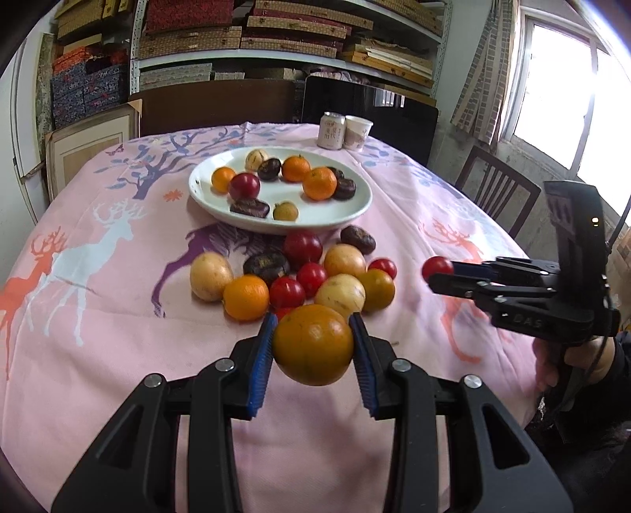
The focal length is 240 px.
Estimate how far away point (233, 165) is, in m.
0.38
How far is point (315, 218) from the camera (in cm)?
30.3
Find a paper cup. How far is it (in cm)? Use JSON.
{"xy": [357, 131], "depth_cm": 54.4}
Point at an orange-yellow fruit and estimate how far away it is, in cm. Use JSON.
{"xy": [314, 346], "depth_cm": 9.5}
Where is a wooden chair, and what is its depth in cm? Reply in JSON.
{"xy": [497, 193], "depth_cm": 75.7}
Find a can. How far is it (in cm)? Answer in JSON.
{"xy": [331, 130], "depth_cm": 53.3}
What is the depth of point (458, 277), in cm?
16.9
